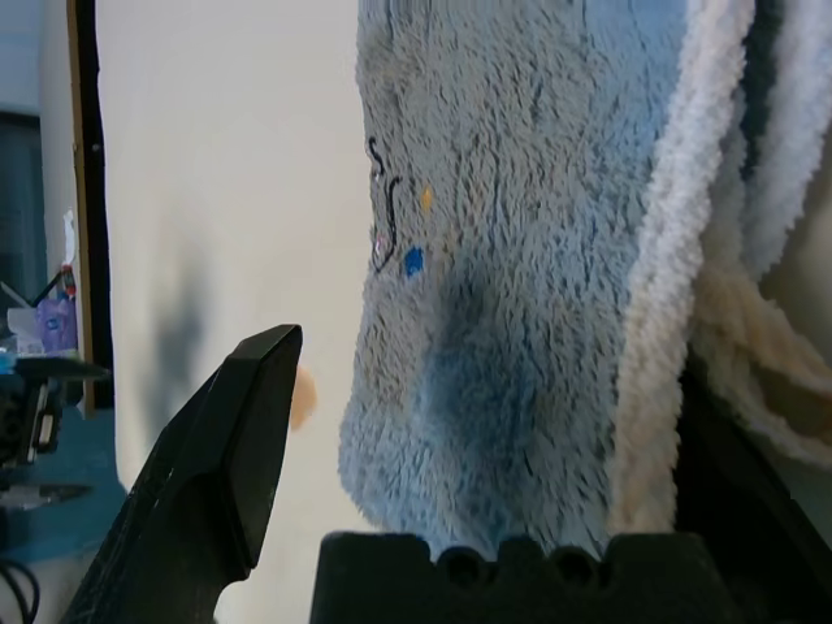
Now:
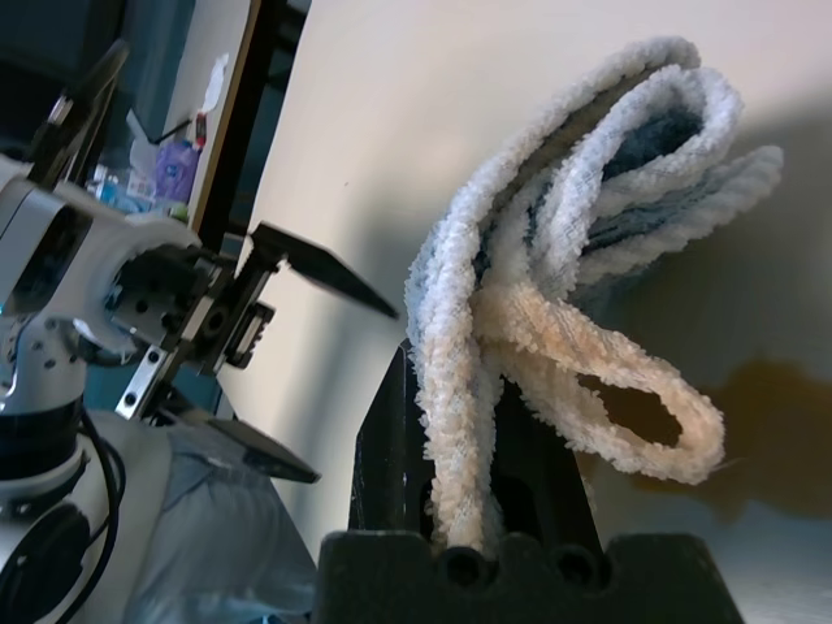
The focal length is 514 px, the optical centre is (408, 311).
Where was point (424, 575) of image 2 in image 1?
on the gripper
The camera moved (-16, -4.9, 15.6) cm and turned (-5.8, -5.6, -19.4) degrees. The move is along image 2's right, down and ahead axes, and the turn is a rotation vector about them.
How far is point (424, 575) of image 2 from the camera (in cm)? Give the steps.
Same point in image 1: it moves with the camera, so can't triangulate
Estimated depth ≈ 5.6 cm
